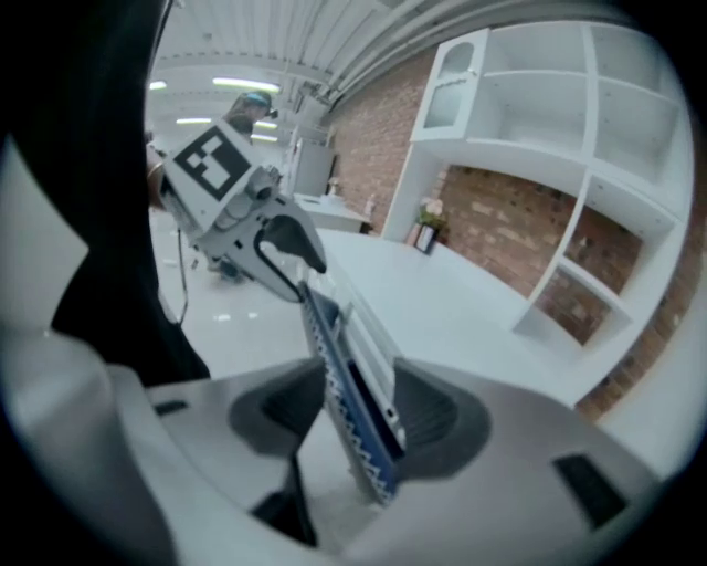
depth at point column 289, row 294 = 18 cm
measured depth of point column 380, row 226 = 139 cm
camera range to point column 358, row 221 = 144 cm
larger camera distance point column 373, row 201 or point column 412, row 333 = Point column 373, row 201
point column 360, row 181 z distance from camera = 168 cm
